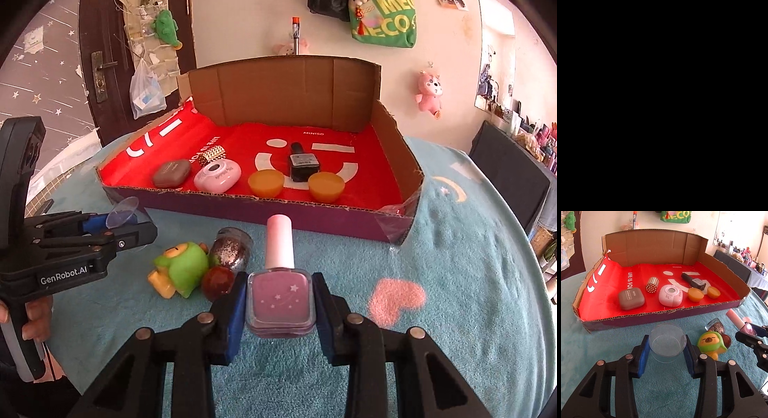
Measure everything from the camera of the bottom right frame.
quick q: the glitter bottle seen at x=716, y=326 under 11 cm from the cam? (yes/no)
no
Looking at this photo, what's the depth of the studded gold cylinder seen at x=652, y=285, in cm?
Estimated at 19.5 cm.
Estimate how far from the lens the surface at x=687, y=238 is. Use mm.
I'd say 269 mm.
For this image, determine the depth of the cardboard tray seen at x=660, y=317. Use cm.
Its depth is about 14.3 cm.
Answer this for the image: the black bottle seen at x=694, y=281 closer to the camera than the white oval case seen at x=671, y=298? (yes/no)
no
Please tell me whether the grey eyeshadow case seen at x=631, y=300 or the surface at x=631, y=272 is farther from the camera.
The surface at x=631, y=272 is deeper.
